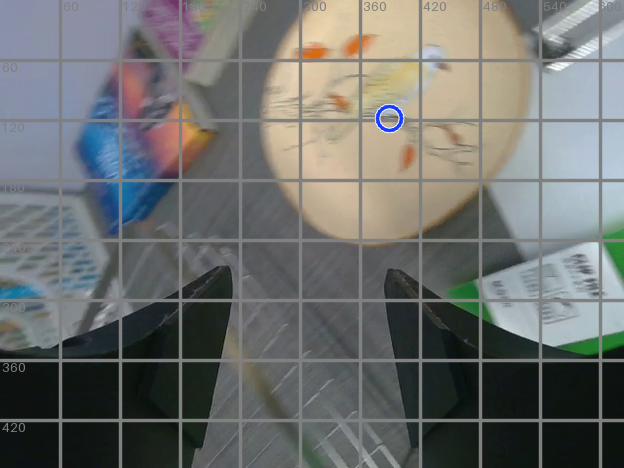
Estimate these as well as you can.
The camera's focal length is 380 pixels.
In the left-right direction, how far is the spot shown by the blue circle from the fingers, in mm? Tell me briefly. Looks like 60 mm right.
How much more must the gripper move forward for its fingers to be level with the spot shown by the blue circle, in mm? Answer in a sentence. It's 170 mm.
